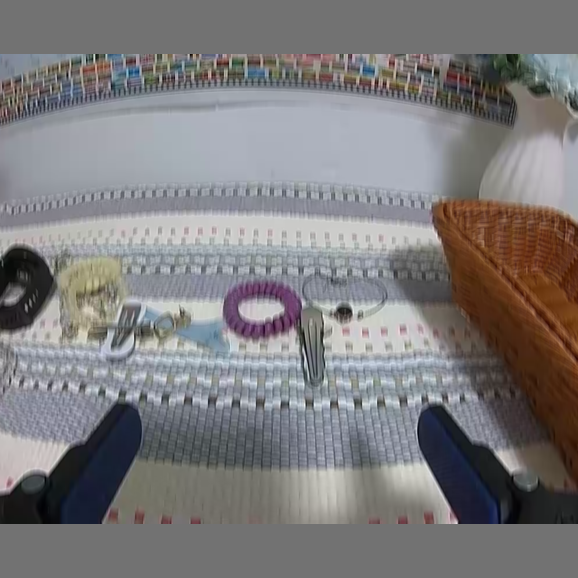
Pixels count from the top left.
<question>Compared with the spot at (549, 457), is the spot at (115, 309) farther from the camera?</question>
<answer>Yes.</answer>
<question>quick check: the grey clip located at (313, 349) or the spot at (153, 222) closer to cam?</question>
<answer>Measured from the camera, the closer of the grey clip located at (313, 349) and the spot at (153, 222) is the grey clip located at (313, 349).</answer>
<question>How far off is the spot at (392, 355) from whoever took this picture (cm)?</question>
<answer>Measured from the camera, the spot at (392, 355) is 21.1 cm away.</answer>
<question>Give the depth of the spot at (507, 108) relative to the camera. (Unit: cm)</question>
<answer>From the viewpoint of this photo, the spot at (507, 108) is 33.0 cm away.</answer>
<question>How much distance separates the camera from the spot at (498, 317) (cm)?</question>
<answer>Seen from the camera, the spot at (498, 317) lies at a depth of 18.4 cm.</answer>
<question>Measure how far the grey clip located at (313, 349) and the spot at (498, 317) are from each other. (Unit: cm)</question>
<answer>Straight-line distance, the grey clip located at (313, 349) to the spot at (498, 317): 11.3 cm.</answer>
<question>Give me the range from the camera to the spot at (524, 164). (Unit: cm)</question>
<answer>Along the camera's viewing axis, the spot at (524, 164) is 27.3 cm out.</answer>
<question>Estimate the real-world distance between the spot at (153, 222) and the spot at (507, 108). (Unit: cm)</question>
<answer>From the spot at (153, 222) to the spot at (507, 108) it is 42.1 cm.</answer>
